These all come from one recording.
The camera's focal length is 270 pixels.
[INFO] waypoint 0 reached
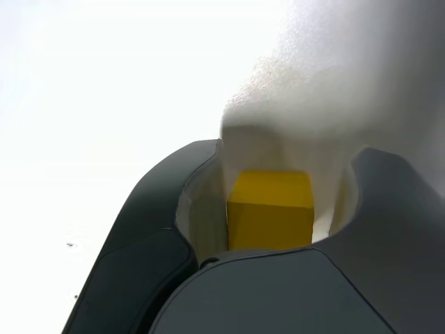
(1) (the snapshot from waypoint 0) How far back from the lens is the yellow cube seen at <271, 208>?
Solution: 12.4cm
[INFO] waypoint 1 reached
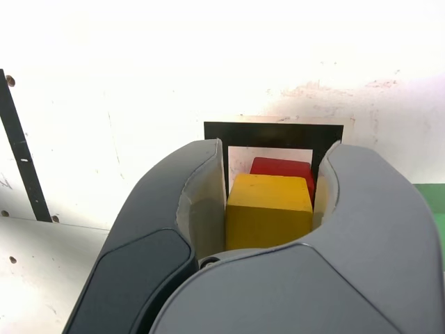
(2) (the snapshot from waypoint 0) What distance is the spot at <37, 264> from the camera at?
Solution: 24.4cm
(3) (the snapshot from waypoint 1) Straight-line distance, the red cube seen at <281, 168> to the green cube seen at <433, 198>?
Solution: 9.4cm
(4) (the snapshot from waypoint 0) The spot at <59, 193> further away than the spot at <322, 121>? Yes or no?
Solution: yes
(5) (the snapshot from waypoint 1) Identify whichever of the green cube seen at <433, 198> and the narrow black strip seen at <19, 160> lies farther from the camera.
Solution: the narrow black strip
